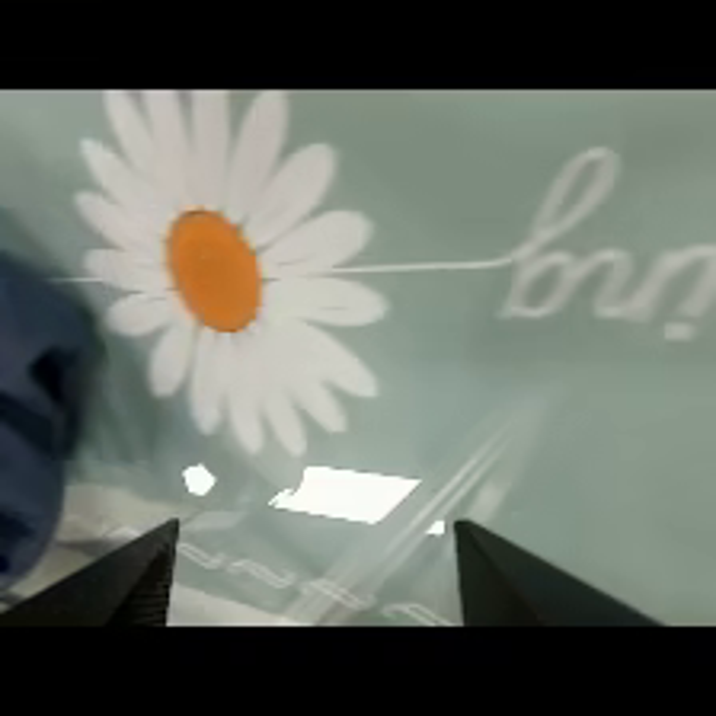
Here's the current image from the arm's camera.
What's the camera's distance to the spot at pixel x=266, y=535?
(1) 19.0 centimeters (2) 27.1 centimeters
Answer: (2)
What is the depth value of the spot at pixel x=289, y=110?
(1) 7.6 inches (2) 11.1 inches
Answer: (1)
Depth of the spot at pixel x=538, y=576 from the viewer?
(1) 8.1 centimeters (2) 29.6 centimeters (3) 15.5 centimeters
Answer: (3)
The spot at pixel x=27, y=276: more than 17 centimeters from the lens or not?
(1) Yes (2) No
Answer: (1)
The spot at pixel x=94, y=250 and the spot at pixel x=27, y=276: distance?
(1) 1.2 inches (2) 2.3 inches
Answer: (1)
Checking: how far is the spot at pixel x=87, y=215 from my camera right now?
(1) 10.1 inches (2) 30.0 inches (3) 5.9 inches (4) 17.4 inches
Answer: (1)
